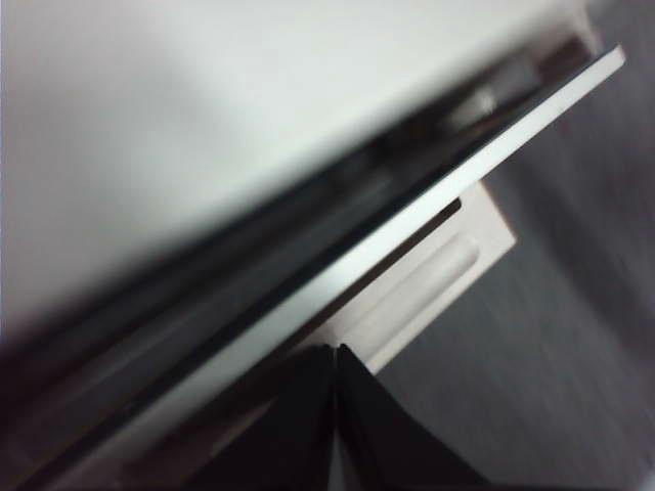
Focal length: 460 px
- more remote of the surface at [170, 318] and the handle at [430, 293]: the handle at [430, 293]
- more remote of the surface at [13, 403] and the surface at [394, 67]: the surface at [394, 67]
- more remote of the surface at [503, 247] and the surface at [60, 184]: the surface at [503, 247]
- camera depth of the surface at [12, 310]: 10.3 cm
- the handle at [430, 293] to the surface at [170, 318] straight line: 7.5 cm
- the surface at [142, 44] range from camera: 11.0 cm
